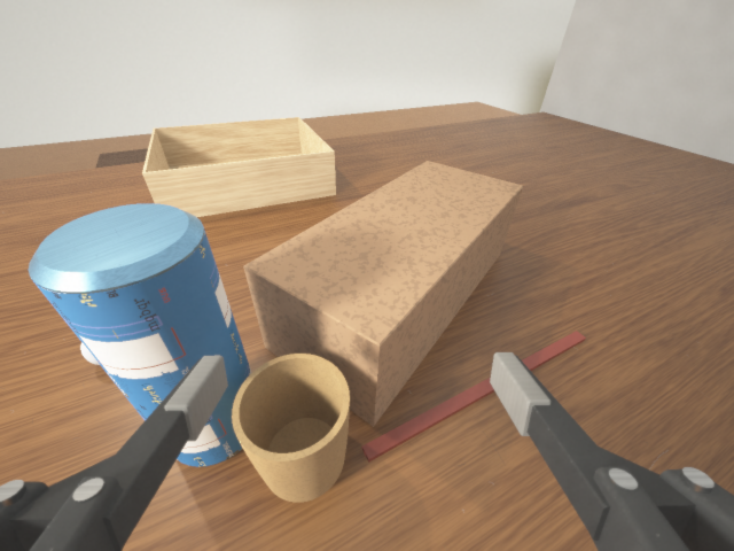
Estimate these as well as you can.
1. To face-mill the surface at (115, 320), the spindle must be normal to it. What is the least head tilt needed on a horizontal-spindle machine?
0°.
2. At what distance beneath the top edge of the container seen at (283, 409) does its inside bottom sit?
55 mm.
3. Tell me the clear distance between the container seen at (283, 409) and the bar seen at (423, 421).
10 mm.
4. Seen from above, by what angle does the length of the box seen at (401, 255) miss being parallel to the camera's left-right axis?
54°.
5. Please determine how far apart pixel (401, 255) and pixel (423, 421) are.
102 mm.
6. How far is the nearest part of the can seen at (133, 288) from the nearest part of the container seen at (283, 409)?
5 mm.
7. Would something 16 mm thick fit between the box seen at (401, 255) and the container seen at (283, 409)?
No.
